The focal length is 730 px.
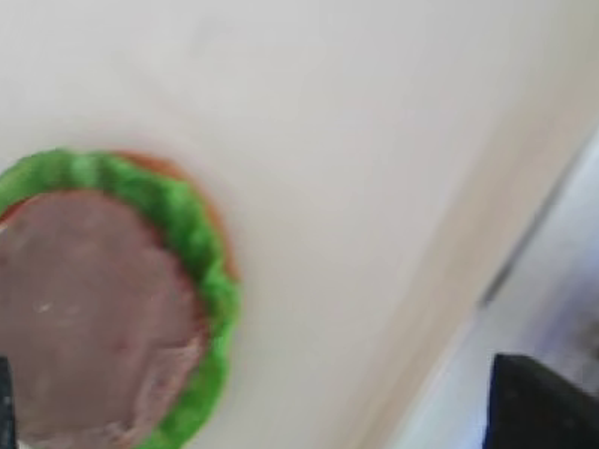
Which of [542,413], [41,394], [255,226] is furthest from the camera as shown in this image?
[255,226]

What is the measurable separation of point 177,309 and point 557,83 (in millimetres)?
138

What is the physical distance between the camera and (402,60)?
0.794ft

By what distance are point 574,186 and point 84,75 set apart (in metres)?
0.178

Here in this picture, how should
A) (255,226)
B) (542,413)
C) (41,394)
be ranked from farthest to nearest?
(255,226) → (41,394) → (542,413)

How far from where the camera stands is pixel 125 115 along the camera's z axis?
27.4 centimetres

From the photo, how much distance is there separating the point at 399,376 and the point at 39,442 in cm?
12.4

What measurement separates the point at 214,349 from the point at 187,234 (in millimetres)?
41

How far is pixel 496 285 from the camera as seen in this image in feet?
0.803

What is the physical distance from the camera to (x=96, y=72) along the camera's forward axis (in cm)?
27.6

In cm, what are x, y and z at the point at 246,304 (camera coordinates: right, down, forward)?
(-2.0, 3.0, 27.0)

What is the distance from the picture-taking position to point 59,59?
11.04 inches

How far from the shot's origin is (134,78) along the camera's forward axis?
0.271 m

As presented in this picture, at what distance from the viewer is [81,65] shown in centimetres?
27.8

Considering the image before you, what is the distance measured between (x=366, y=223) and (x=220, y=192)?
5.5 centimetres

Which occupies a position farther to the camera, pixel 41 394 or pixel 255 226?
pixel 255 226

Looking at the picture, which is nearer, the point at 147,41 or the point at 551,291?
the point at 551,291

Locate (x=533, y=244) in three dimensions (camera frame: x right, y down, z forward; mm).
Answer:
(75, 7, 240)

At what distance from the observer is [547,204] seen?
237mm

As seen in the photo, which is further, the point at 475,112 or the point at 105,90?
the point at 105,90

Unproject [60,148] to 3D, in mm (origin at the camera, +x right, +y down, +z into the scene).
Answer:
(-85, -27, 258)

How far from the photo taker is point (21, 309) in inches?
9.38

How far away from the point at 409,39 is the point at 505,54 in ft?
0.098
